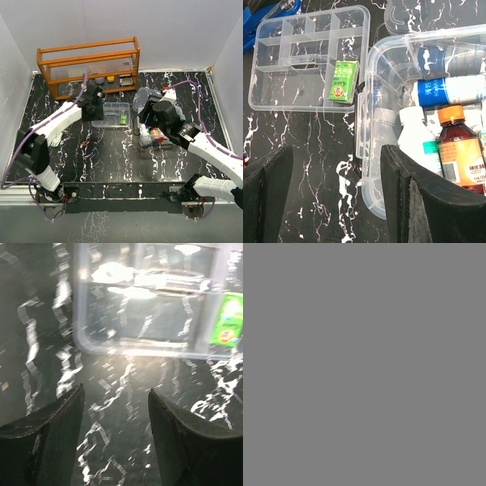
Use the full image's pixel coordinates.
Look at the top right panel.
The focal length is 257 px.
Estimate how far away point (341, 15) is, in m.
0.389
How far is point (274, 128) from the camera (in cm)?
42.9
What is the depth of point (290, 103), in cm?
42.2
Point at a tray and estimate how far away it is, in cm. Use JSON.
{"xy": [298, 60], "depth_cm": 39.4}
